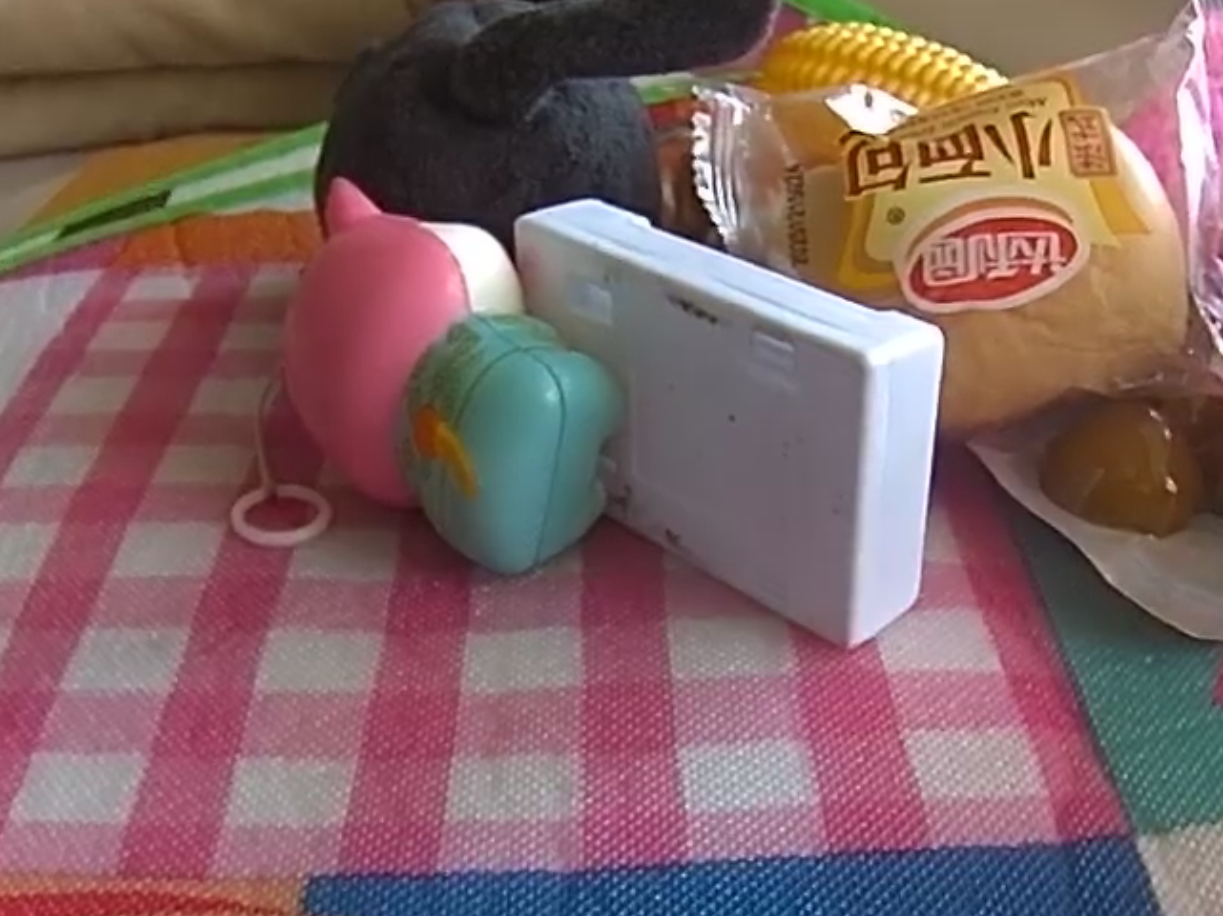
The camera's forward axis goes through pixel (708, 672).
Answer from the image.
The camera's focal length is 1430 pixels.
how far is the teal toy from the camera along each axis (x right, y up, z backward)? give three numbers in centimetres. (-2.9, 2.9, -20.8)
